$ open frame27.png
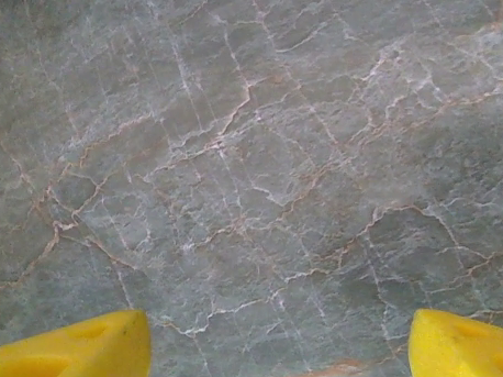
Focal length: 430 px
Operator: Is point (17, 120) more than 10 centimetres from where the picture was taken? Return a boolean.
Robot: True
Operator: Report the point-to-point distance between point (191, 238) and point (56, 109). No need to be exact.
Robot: Around 8 centimetres
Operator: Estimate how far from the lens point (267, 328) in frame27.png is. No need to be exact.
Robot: Around 15 centimetres
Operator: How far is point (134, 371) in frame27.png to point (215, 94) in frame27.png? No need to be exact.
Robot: Around 9 centimetres
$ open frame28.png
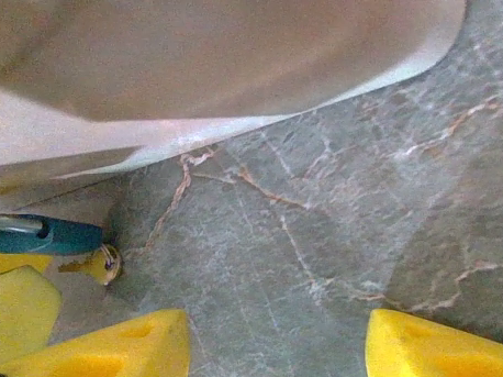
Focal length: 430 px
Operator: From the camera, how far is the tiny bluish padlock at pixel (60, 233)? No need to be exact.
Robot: Around 15 centimetres
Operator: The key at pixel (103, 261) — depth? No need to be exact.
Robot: Around 16 centimetres
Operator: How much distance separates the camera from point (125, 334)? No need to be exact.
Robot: Around 8 centimetres
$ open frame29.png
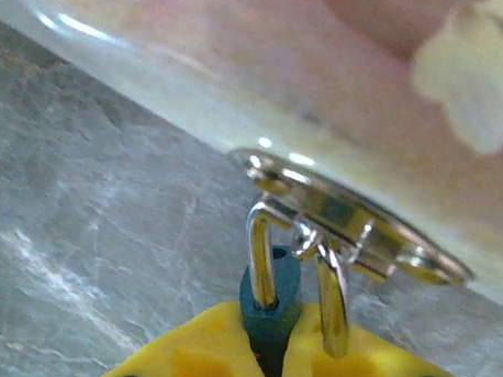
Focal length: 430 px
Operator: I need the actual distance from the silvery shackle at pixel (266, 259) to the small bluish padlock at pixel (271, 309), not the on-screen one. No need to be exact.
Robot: Around 1 centimetre
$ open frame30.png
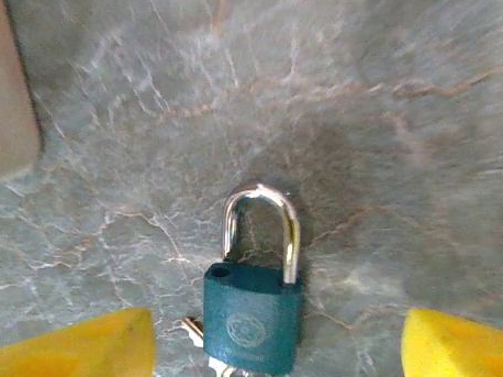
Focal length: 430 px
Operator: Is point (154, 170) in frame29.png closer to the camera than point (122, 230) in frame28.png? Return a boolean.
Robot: True
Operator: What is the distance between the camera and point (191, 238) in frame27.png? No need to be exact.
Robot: Around 16 centimetres
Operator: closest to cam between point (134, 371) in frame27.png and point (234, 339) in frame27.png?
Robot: Point (134, 371) in frame27.png
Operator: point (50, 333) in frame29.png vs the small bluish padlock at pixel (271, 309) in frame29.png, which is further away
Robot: Point (50, 333) in frame29.png
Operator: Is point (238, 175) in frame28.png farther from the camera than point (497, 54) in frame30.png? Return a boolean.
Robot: True
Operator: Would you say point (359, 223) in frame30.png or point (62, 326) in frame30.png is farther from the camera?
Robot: Point (62, 326) in frame30.png
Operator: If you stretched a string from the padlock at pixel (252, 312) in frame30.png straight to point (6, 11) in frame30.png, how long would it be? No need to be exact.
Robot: Around 10 centimetres
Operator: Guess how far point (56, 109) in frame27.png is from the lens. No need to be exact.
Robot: Around 19 centimetres
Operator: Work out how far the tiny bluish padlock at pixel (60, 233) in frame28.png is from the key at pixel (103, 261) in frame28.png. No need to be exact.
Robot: Around 2 centimetres
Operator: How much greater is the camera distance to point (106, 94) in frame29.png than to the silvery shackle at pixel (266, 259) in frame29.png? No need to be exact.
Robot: Around 4 centimetres
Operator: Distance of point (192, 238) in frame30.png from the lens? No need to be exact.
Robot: Around 12 centimetres
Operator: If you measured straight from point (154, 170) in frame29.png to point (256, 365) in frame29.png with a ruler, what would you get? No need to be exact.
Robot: Around 6 centimetres
